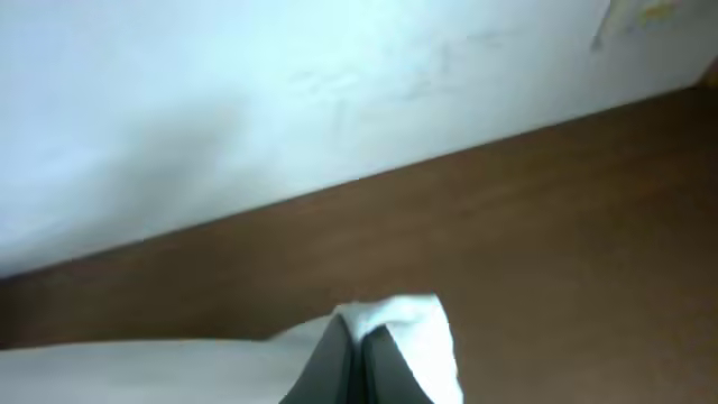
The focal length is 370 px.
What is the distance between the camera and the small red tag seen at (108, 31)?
No small red tag in view, so I can't say.

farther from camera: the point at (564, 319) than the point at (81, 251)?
nope

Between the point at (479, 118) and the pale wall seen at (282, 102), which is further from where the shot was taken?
the point at (479, 118)

